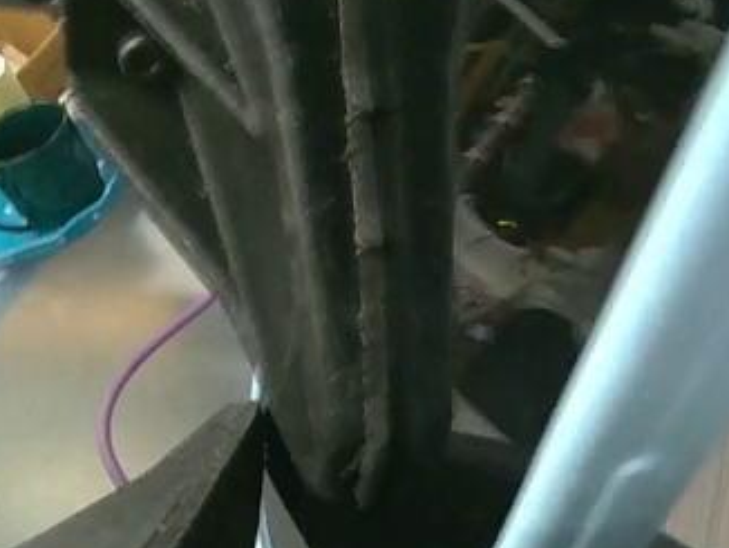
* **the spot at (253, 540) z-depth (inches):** 4.9
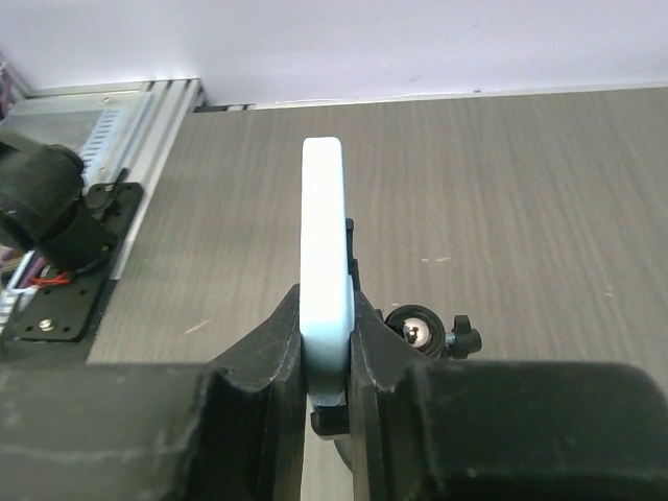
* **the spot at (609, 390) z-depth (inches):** 1.3
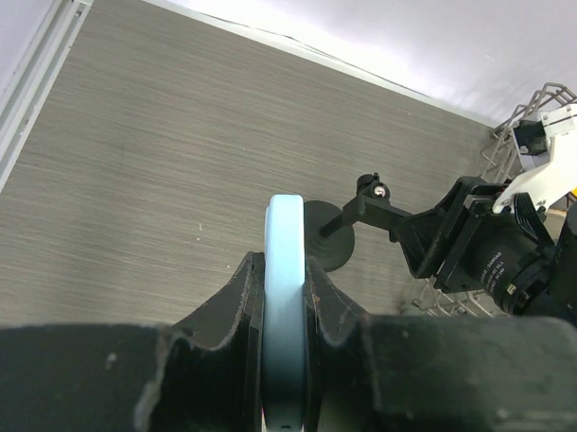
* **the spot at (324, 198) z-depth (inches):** 23.5
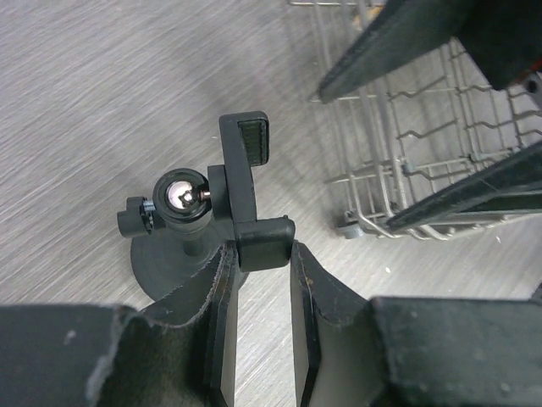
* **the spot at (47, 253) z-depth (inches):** 11.5
